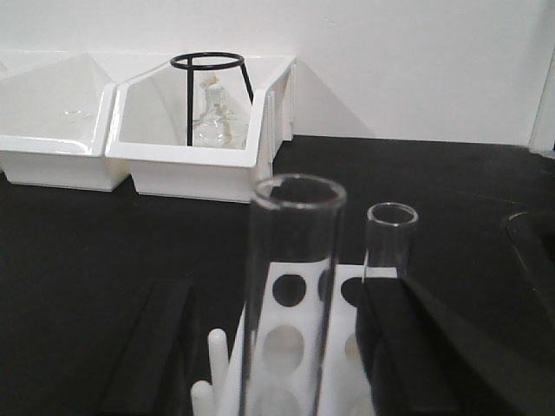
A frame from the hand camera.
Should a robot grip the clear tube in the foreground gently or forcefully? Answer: Gently
What's the distance from my viewpoint to point (94, 375)? Reply in plain English. Answer: From the lens, point (94, 375) is about 7.4 centimeters away.
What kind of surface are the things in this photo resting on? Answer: A dark, flat tabletop
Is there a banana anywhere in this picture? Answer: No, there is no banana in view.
From the camera's point of view, which is nearer: point (236, 388) or point (332, 72)? Reply in plain English. Answer: For point (236, 388) versus point (332, 72), closer to the camera is point (236, 388).
camera to the rack at (299, 342) distance pls
Reply in plain English. Answer: The rack at (299, 342) lies at roughly 10.7 centimeters from the camera.
